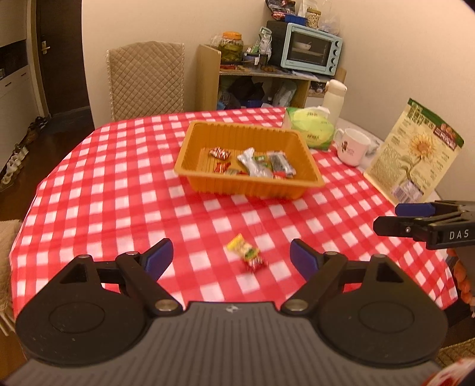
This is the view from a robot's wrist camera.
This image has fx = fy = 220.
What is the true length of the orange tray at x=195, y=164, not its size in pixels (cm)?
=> I'd put the orange tray at x=195, y=164 at 27.3 centimetres.
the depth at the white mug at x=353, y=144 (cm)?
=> Roughly 51.4 centimetres.
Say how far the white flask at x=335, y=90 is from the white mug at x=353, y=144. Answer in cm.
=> They're about 19.9 centimetres apart.
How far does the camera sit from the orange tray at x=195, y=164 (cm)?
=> Maybe 47.5 centimetres.
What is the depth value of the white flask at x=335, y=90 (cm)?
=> The camera is 58.5 centimetres from the white flask at x=335, y=90.
